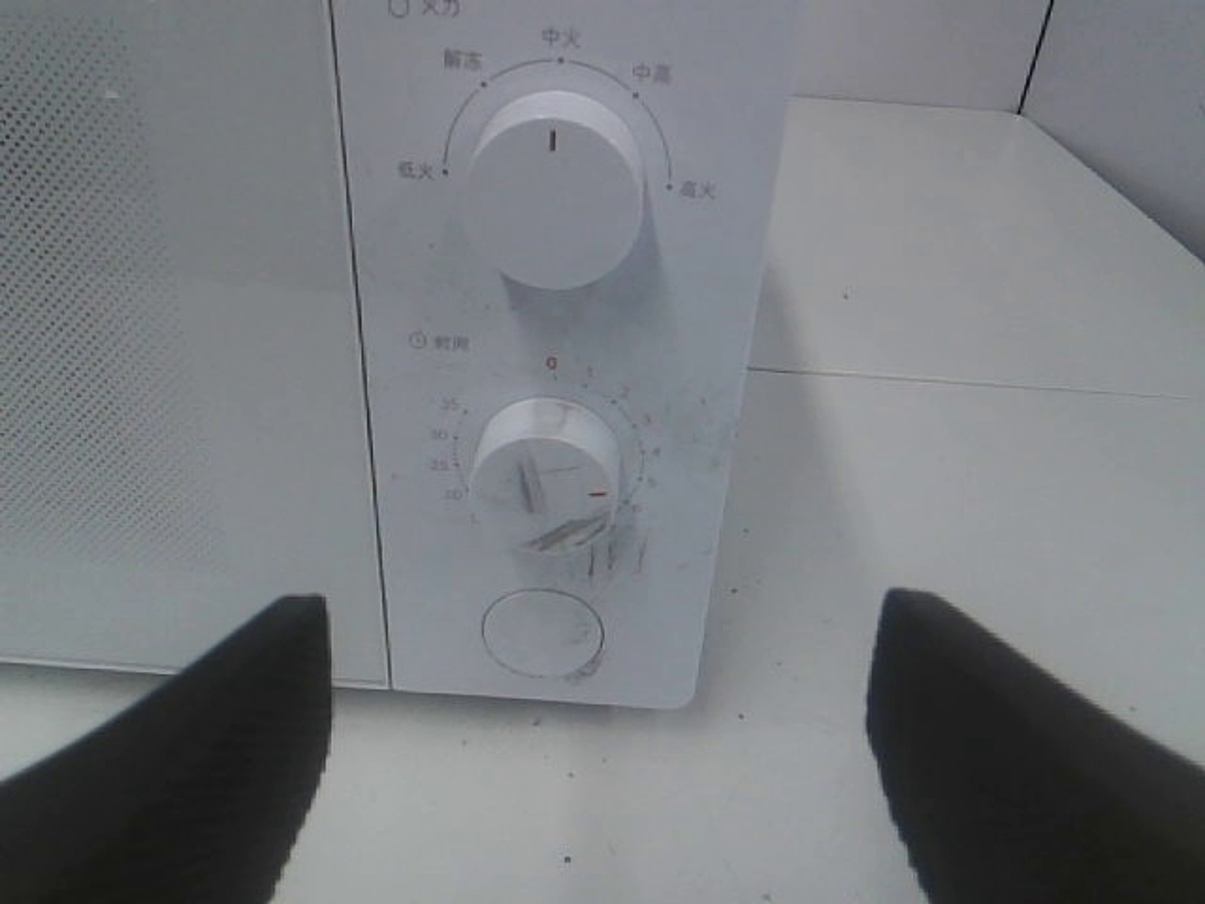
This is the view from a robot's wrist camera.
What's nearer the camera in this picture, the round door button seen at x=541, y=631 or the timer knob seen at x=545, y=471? The timer knob
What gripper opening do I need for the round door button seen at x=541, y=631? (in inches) Approx. 1.4in
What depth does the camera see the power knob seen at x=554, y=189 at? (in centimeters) Approx. 18.8cm
